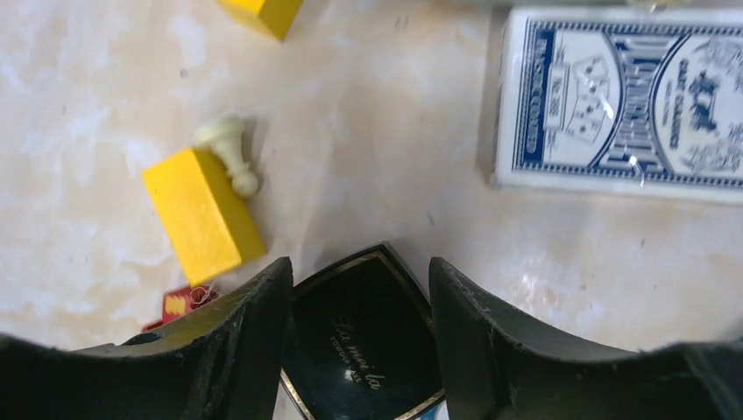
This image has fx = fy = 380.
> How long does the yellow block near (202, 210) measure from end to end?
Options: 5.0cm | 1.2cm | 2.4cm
5.0cm
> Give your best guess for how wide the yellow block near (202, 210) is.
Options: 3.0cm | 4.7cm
3.0cm
